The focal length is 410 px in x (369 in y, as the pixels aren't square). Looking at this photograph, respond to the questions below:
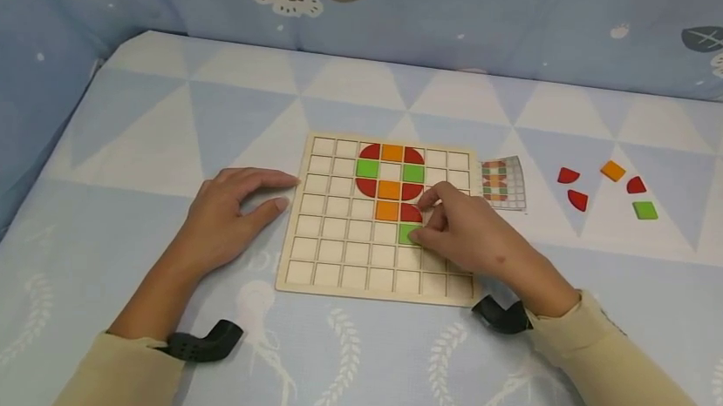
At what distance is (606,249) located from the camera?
0.495 meters

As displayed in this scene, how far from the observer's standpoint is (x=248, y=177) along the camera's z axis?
451mm

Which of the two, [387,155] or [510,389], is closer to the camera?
[510,389]

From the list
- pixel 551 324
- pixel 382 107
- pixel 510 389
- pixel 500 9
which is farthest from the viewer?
pixel 382 107

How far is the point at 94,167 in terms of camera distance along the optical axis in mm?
490

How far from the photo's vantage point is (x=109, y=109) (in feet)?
1.740

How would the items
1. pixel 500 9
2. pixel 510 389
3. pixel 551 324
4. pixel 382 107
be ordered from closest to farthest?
pixel 551 324 → pixel 510 389 → pixel 500 9 → pixel 382 107

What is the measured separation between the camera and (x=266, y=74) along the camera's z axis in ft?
1.875

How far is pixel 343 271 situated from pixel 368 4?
14.21 inches

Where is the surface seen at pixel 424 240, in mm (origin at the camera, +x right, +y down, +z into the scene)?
(68, 44, 447)

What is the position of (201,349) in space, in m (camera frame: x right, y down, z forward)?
(-0.143, 0.144, 0.395)

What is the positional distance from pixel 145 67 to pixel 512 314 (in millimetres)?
573

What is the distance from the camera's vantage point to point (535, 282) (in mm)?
370

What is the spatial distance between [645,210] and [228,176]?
52.0cm

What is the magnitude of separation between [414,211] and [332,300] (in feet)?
0.478

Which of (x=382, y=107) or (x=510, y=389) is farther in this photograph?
(x=382, y=107)

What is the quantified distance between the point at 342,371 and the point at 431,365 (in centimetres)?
8.9

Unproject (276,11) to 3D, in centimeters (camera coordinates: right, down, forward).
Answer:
(-11.3, -28.1, 52.7)

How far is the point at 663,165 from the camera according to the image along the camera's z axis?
1.819 feet

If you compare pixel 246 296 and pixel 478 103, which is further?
pixel 478 103

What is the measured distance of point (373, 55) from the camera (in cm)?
58.9

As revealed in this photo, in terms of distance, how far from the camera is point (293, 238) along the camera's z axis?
0.475 meters

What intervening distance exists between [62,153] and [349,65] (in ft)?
1.252
